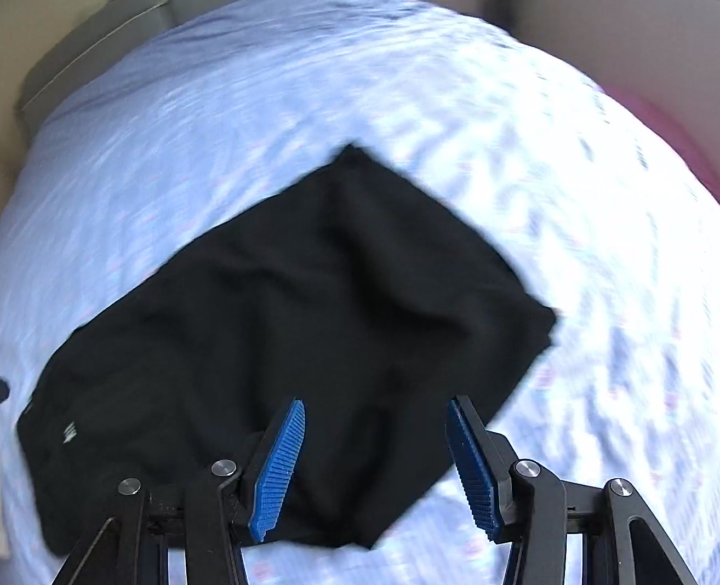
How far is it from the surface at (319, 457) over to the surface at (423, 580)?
4.7 in
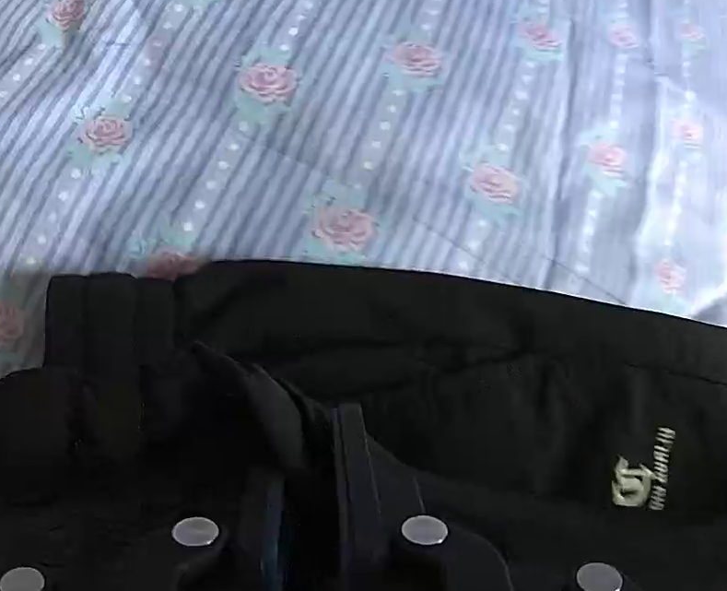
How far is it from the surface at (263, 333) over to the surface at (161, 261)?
2.1 in
